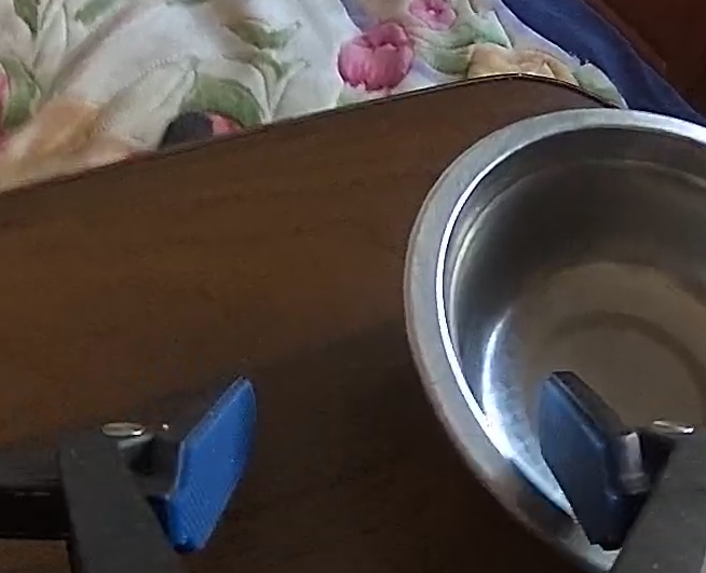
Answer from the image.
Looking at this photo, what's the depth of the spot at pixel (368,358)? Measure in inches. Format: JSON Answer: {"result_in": 8.0}
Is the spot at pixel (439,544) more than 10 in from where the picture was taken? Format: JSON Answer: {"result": false}
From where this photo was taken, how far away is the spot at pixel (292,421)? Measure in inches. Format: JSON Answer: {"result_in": 7.5}
